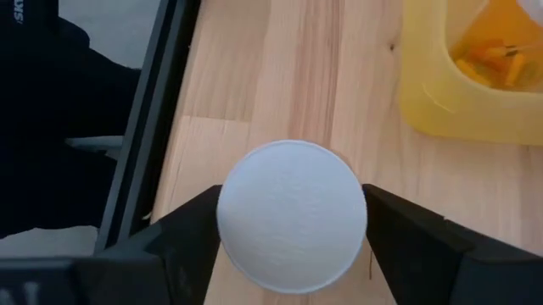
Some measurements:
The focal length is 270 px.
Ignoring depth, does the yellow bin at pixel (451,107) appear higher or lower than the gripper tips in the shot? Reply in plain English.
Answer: The yellow bin at pixel (451,107) is higher in the shot.
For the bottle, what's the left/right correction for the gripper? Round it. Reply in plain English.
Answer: Centering the tool tip on the bottle calls for a sideways translation of 10 centimeters right.
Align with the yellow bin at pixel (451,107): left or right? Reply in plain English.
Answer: To line up with the yellow bin, the gripper must shift right.
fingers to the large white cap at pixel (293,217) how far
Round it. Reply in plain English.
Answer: The distance separating the large white cap at pixel (293,217) from the fingertips is 4 centimeters.
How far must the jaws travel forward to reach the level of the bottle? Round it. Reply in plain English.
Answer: To be level with the bottle, the gripper must still advance 5 centimeters.
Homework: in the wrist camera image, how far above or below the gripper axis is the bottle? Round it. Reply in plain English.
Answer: From the hand camera's perspective, the bottle is offset from the gripper centerline by 5 centimeters up.
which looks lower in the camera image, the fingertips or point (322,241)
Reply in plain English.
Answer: Point (322,241) is lower in the camera image.
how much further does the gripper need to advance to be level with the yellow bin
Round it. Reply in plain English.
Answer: Ignoring sideways offset, the yellow bin is ahead of the fingertips along the approach axis by 1 centimeter.
